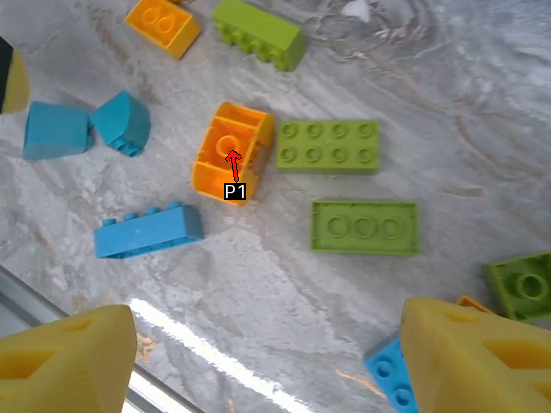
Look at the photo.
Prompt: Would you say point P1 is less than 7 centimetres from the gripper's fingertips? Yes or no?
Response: No

